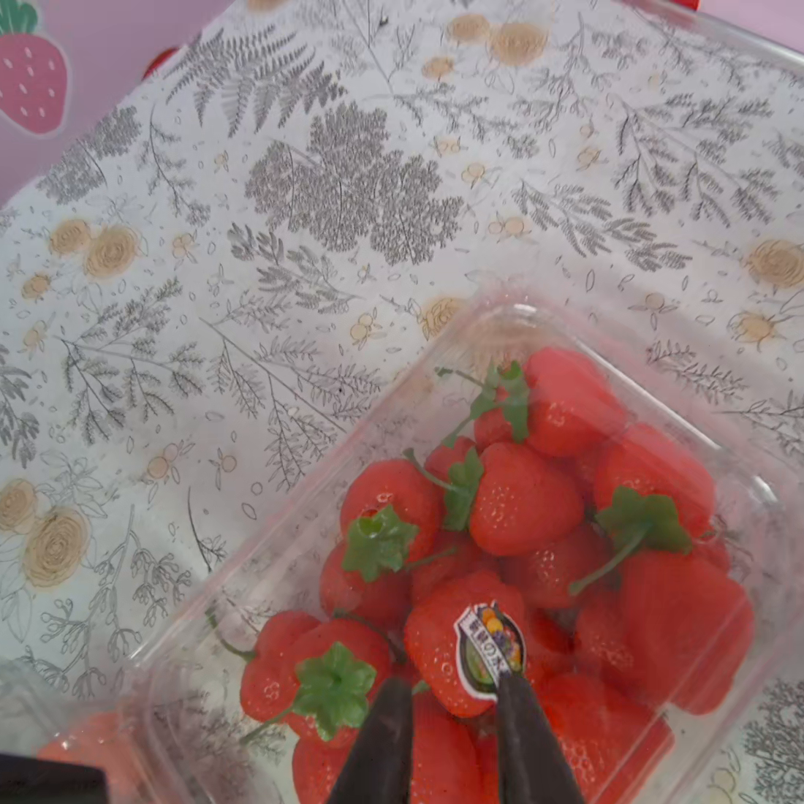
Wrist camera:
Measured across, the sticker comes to 0.018 m.
